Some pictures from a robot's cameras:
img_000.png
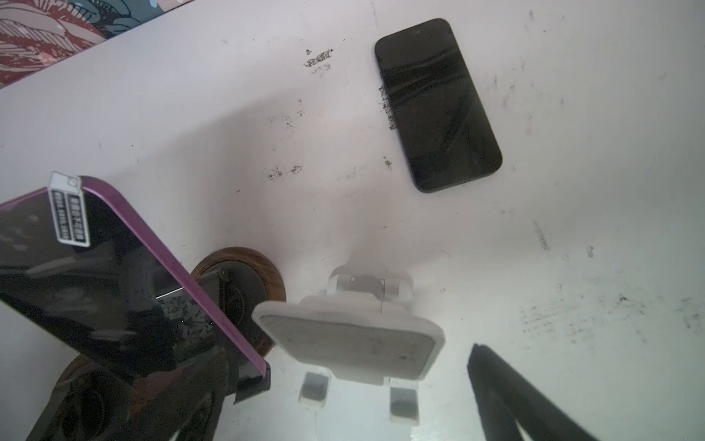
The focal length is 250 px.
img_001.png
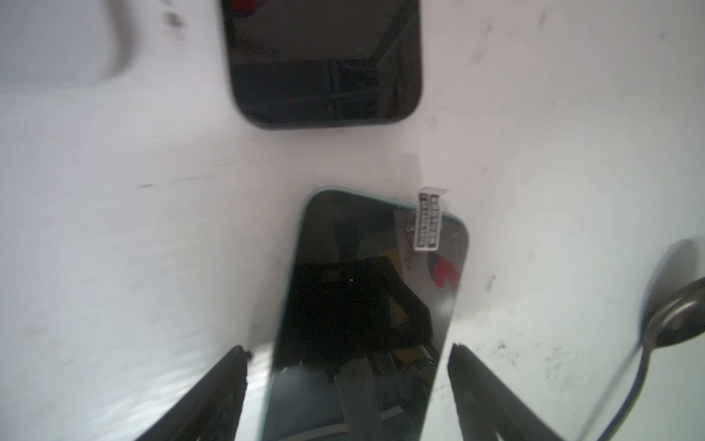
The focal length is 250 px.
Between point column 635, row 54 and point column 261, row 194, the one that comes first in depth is point column 261, row 194.
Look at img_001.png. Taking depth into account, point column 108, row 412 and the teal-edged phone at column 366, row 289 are 105 millimetres apart.
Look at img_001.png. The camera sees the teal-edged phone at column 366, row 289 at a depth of 101 millimetres.
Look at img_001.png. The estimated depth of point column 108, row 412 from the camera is 92 millimetres.
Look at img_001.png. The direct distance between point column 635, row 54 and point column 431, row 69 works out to 117 millimetres.
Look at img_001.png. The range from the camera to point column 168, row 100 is 85 millimetres.
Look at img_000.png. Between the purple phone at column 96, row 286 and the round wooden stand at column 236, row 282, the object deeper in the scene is the round wooden stand.
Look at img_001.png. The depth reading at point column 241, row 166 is 93 millimetres.
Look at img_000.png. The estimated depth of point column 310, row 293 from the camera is 203 millimetres.
